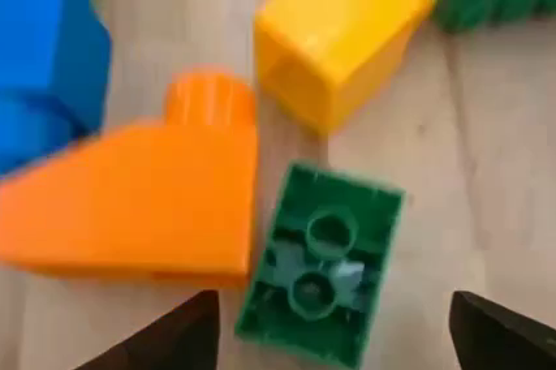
Input: In the image from the wrist camera, what shift lines the gripper up on the small green brick at x=322, y=265? Give it in centimetres.
Output: 0.5 cm to the left / 1.2 cm up
Input: Which way is the orange brick at x=134, y=201 from the hand, and how far along each of the hand's axes? Give it in centimetres.
Output: 4.7 cm to the left / 3.0 cm up / 0.5 cm back
